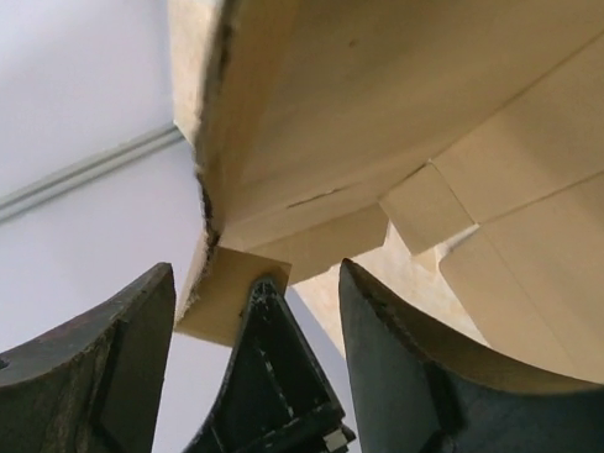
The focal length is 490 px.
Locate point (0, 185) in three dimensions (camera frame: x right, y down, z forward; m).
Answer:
(-0.469, -0.063, 0.717)

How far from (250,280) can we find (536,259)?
18.9cm

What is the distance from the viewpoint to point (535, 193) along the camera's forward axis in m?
0.300

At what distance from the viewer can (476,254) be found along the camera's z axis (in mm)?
374

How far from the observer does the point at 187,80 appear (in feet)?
2.256

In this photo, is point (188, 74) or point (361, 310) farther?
point (188, 74)

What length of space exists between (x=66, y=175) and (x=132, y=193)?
4.41 inches

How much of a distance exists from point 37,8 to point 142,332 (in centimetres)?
56.8

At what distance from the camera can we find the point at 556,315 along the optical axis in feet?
1.110

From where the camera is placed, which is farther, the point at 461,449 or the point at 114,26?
the point at 114,26

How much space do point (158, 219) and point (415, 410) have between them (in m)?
0.778

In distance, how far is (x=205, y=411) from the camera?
70.0cm

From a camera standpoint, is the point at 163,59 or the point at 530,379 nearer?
the point at 530,379

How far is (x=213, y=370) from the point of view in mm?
726

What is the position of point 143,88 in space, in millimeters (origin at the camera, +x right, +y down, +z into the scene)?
(-249, -218, 737)

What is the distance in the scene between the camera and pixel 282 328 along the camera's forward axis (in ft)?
0.877

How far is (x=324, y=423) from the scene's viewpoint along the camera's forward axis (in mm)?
238

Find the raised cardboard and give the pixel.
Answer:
[405, 68]
